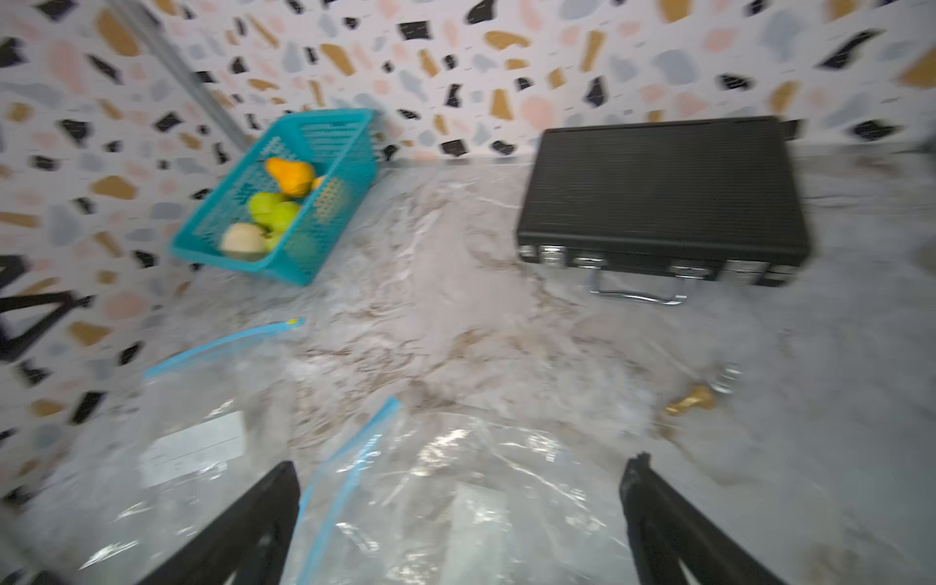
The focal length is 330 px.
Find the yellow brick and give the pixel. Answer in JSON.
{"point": null}

